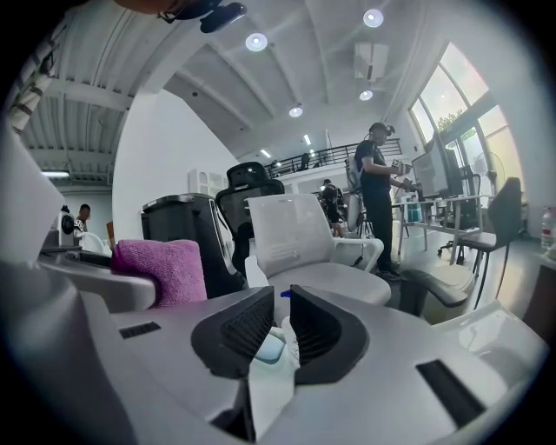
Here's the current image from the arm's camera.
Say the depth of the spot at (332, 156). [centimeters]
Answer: About 524.1 cm from the camera.
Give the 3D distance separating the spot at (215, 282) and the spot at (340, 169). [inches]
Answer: roughly 228.0 in
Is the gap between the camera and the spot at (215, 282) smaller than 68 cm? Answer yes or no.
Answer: No
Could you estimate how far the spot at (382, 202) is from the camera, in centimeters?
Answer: I'd estimate 99.5 cm.
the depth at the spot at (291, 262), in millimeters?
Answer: Around 711 mm.
